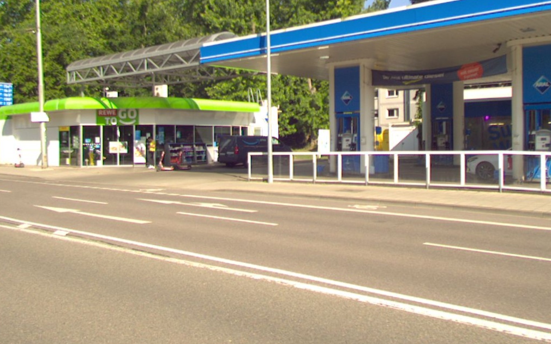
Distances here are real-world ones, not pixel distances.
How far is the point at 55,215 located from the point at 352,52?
42.6ft

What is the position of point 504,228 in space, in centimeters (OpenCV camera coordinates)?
(407, 96, 978)

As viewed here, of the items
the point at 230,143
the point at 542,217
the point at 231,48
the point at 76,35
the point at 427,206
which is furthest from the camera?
the point at 76,35

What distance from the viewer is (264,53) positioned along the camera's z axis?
68.0 feet

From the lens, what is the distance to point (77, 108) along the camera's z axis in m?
30.2

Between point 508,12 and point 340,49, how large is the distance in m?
6.67

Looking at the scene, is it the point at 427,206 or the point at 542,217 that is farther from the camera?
the point at 427,206

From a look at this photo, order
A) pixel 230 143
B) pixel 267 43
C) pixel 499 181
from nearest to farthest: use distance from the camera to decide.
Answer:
pixel 499 181
pixel 267 43
pixel 230 143

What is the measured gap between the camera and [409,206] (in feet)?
43.6

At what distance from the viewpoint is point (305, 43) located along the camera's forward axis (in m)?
19.1

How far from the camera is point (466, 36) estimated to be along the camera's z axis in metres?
17.8

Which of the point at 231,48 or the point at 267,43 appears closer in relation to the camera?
the point at 267,43

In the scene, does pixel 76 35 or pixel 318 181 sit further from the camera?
pixel 76 35

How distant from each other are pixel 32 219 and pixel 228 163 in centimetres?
2227

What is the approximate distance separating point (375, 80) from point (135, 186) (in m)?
10.5

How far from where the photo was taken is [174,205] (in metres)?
13.6

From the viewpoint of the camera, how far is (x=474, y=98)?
3325 centimetres

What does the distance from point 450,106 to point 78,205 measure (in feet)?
69.7

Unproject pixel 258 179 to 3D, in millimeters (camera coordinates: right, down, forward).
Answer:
(-645, 260, 20868)

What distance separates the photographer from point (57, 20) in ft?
190

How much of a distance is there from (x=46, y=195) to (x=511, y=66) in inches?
611

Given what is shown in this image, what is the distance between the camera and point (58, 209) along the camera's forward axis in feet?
41.6

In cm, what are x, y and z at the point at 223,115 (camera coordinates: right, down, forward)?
(-345, -359, 3563)
